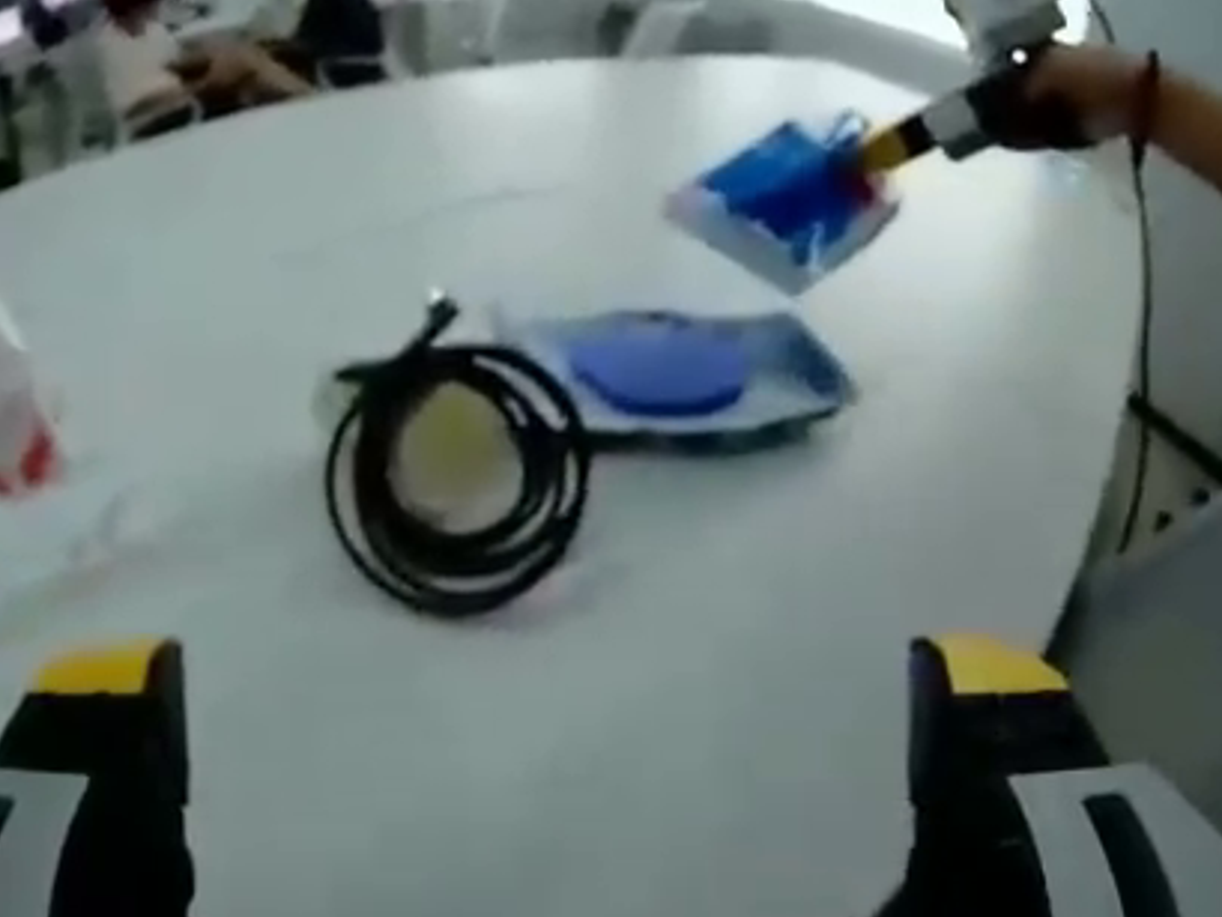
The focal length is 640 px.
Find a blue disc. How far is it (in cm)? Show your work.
Position in the image: (658, 365)
Edge pixels: (572, 365), (748, 365)
Size in pixels = 748 − 572 = 176 px
Physical size ≈ 10.9 cm
Depth = focal length × physical size / size in pixels = 640 × 10.9 / 176 = 39.6 cm
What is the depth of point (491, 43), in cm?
226.2
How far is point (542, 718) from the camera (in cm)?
21.5
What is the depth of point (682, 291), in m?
0.469
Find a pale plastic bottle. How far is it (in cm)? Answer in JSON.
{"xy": [10, 437], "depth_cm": 19.1}
